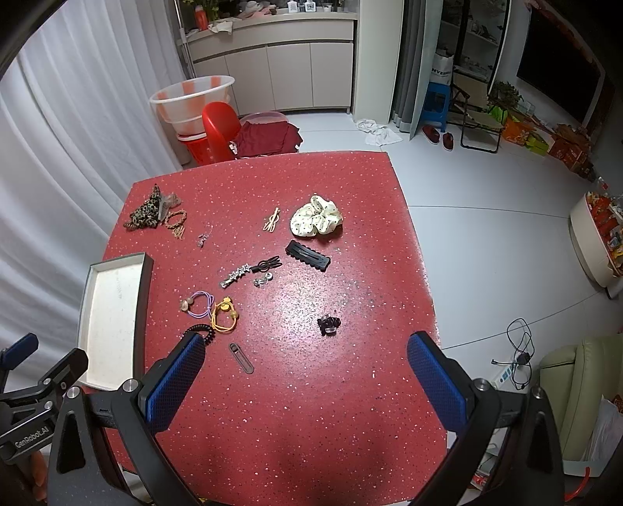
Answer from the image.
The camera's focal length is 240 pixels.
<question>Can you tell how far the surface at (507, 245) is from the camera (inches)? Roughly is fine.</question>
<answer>40 inches.</answer>
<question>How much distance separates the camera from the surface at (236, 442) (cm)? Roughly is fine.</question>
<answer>29 centimetres.</answer>
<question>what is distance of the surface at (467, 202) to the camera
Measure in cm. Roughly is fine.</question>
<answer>115 centimetres.</answer>
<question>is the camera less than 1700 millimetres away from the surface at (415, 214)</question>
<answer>Yes.</answer>
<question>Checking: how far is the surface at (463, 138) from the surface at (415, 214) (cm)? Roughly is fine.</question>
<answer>109 centimetres.</answer>
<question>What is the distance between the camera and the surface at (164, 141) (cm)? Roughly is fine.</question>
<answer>97 centimetres.</answer>
